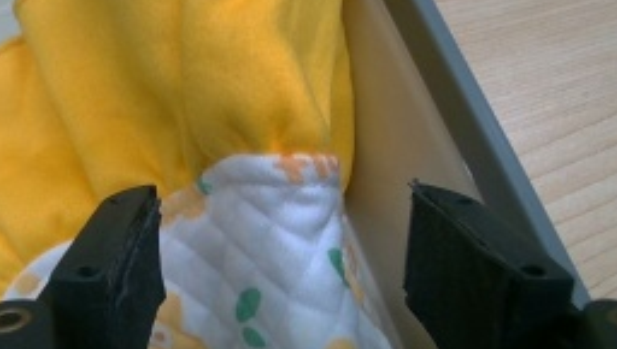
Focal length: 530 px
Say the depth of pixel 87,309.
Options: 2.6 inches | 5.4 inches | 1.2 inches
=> 2.6 inches
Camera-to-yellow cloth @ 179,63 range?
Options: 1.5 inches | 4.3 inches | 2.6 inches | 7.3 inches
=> 4.3 inches
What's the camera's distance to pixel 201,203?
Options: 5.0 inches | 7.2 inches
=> 5.0 inches
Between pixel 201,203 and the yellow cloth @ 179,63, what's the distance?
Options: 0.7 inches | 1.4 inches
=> 1.4 inches
